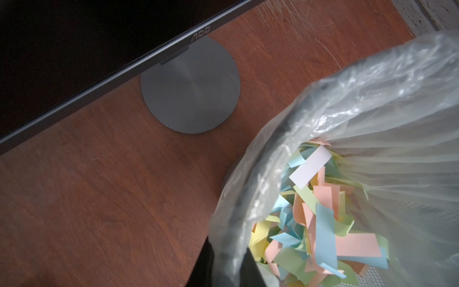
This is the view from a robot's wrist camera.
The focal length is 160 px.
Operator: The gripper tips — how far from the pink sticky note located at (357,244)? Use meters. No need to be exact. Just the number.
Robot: 0.15
